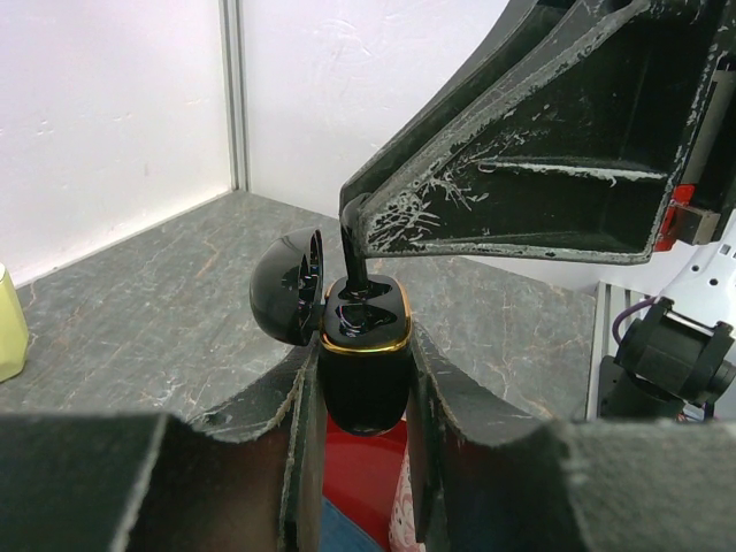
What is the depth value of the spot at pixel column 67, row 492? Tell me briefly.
0.030 m from the camera.
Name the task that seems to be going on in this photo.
Gripping or handing over a small glossy black case
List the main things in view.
Glossy black open case, gripper fingers, scuffed black gripper part, grey marbled surface, white panels, red object, yellow-green object, part of a robot arm
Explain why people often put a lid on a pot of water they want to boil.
The lid traps heat and steam, so the water boils faster.
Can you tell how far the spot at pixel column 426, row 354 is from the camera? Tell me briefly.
Depth: 0.116 m.
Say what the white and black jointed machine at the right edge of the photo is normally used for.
It looks like part of a robot arm, which is normally used to move and handle objects.
